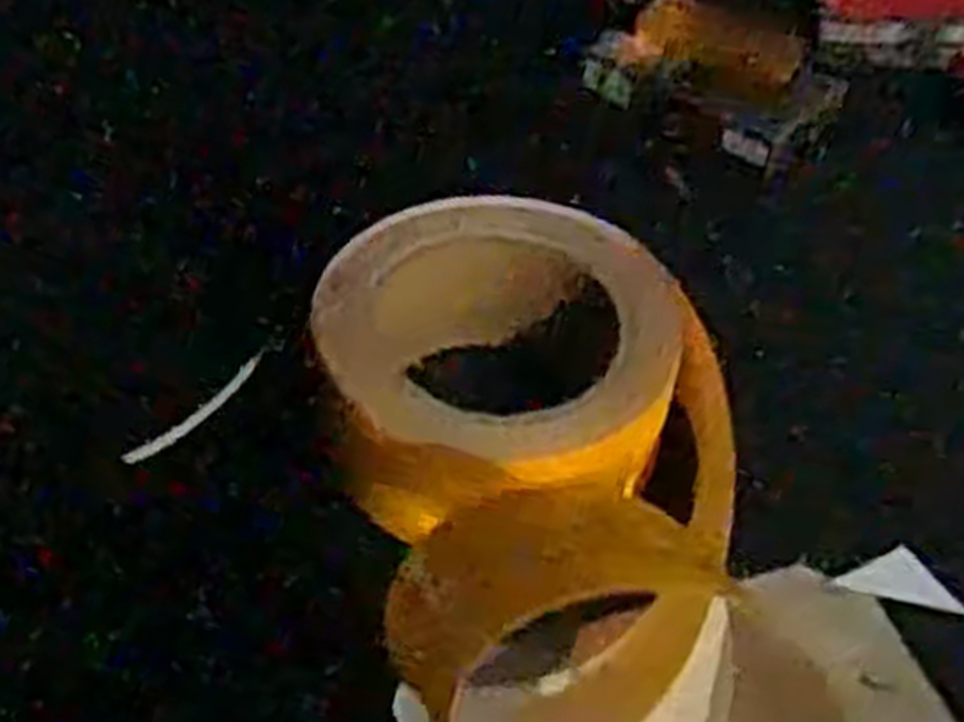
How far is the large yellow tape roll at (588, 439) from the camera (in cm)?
44.8
